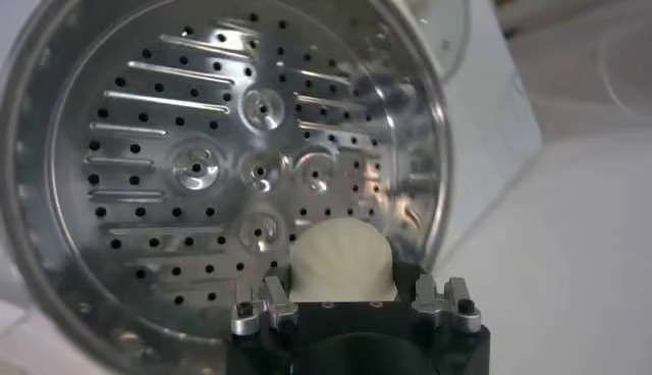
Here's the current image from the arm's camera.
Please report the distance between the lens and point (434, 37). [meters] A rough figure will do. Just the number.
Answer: 0.55
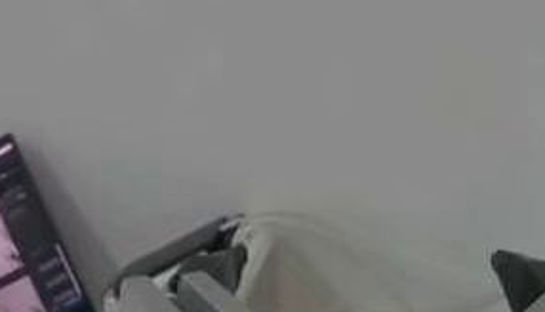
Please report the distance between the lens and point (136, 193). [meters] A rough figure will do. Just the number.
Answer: 0.80
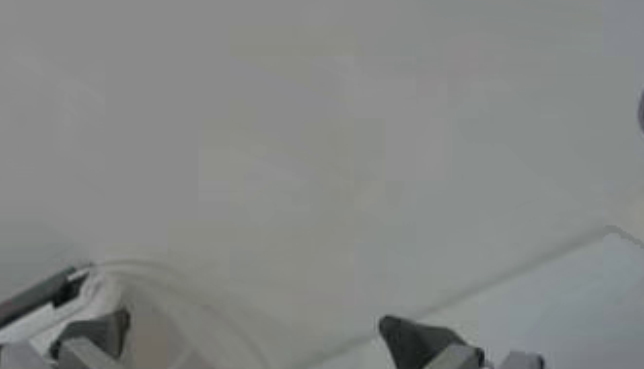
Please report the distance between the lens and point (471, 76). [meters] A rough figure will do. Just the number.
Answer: 0.66
